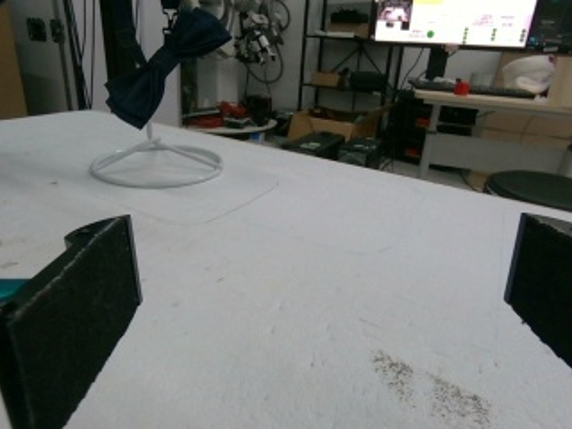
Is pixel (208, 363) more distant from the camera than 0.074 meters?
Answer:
Yes
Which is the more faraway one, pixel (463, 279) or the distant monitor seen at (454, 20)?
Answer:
distant monitor seen at (454, 20)
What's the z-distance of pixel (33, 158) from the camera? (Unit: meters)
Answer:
0.422
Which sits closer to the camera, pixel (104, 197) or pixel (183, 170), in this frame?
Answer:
pixel (104, 197)
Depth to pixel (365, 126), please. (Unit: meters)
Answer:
2.656
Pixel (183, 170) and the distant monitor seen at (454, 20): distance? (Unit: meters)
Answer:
1.522
